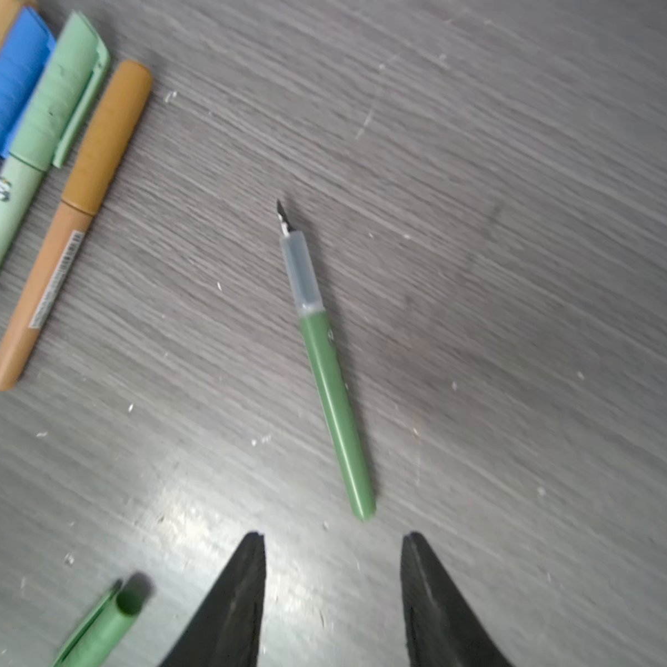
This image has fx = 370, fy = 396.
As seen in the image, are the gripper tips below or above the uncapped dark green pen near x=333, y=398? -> Below.
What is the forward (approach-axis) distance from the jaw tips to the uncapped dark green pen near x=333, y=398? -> 2.4 in.
